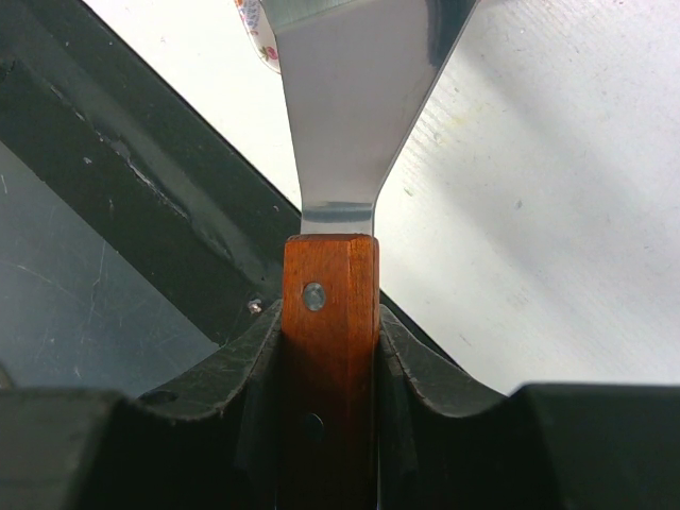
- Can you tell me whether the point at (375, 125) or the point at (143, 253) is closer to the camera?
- The point at (375, 125) is in front.
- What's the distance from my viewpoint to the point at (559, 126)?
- That's 21.6 cm.
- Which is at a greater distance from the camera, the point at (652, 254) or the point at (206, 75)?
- The point at (206, 75), by depth.
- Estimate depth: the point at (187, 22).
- 25.7 cm.
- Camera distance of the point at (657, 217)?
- 21.7 cm.
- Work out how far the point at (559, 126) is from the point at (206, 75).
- approx 19.2 cm
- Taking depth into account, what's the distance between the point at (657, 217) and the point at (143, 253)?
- About 31.7 cm apart.
